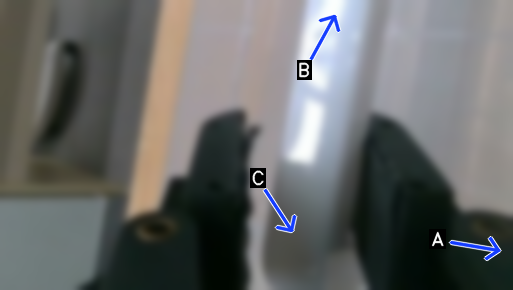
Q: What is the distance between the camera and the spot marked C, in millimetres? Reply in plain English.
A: In this image, the depth of the spot marked C is roughly 100 mm.
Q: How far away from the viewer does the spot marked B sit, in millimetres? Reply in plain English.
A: The spot marked B appears at a camera distance of 95 mm.
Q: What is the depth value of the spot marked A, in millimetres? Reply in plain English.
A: The estimated depth of the spot marked A from the camera is 67 mm.
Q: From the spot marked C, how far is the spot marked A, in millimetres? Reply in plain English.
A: A string stretched from the spot marked C to the spot marked A would measure 42 mm.
